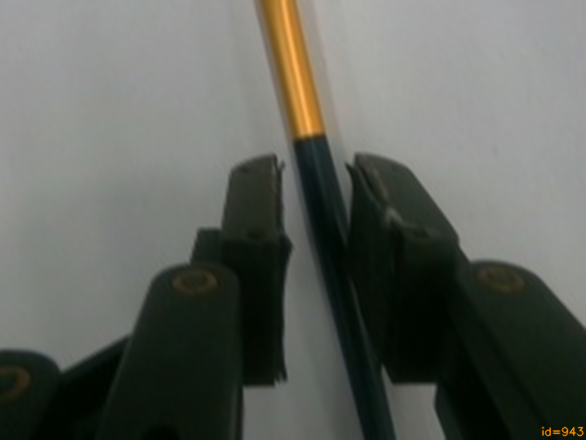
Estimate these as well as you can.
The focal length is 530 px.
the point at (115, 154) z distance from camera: 120 mm
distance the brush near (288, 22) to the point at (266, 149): 28 mm
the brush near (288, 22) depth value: 114 mm
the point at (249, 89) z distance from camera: 120 mm
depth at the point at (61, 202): 119 mm
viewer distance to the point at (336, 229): 110 mm
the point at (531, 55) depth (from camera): 120 mm
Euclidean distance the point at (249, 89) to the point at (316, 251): 40 mm
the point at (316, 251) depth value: 118 mm
